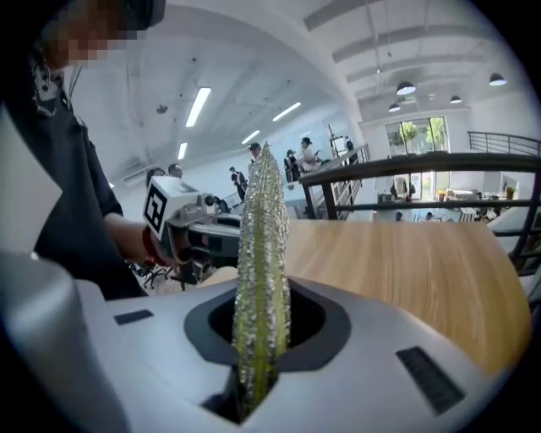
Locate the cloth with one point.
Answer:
(263, 254)

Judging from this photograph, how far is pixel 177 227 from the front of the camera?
0.478 feet

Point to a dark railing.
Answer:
(423, 161)

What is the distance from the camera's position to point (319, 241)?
583 millimetres

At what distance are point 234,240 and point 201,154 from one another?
20.797ft

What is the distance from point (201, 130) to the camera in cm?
416.3

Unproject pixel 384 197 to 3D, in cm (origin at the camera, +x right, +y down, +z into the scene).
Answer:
(607.8, -83.5, 548.3)

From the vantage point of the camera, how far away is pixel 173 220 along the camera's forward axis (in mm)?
140

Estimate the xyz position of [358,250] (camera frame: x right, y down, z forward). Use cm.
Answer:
(34.6, 14.9, 43.2)

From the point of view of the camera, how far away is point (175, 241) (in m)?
0.147

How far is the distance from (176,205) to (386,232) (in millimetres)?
705

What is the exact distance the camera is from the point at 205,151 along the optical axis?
5.104 m

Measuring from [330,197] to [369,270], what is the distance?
0.514 meters

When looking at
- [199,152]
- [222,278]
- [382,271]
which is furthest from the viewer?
[199,152]

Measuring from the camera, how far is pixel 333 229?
629 mm

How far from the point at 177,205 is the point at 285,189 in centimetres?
195.6

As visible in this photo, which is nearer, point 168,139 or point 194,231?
point 194,231

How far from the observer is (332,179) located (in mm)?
699

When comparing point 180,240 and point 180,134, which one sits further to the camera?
point 180,134
